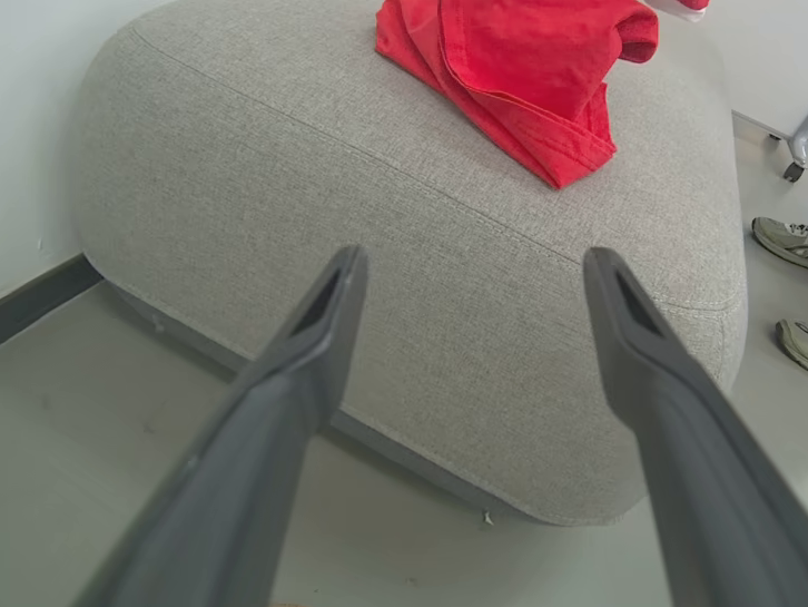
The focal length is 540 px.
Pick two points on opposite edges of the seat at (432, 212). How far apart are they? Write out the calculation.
True span ≈ 53.4 cm
Edges: (83, 80), (746, 332)
Span in the image = √((746 − 83)² + (332 − 80)²) = 709 px
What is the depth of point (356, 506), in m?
0.518
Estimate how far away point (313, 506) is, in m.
0.503
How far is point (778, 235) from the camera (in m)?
1.242
